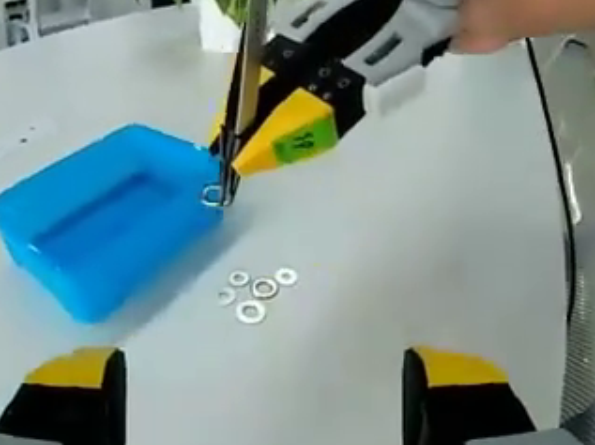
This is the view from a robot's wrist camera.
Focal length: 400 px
depth of the point at <122, 102> (cm):
50
estimated depth of the point at <306, 36> (cm):
18
more distant of the point at <558, 235> / the point at <239, 132>:
point at <558, 235>
nearer the camera, the point at <183, 299> or the point at <171, 385>:
point at <171, 385>
distance from the point at <306, 36> to the point at <122, 102> (cm):
41
camera range to the point at <143, 348> (cm):
22
